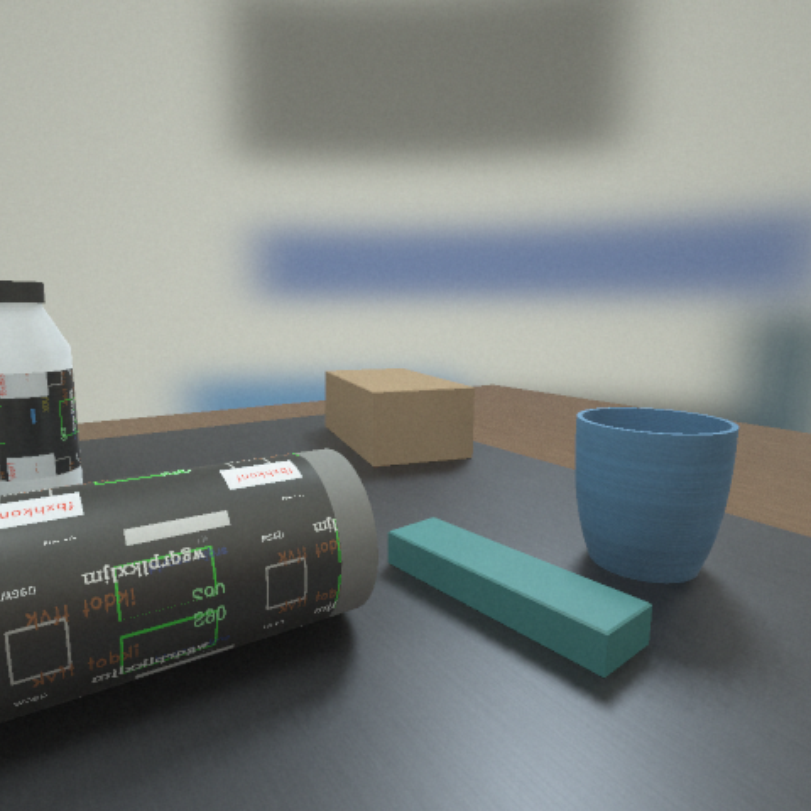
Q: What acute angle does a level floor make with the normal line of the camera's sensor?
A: 10 degrees.
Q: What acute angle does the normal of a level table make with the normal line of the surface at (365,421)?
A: 90 degrees.
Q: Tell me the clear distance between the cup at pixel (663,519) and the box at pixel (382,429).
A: 16.1 centimeters.
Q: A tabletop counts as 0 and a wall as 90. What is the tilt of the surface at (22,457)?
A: 90 degrees.
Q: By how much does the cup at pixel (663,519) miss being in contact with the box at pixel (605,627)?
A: 3.9 centimeters.
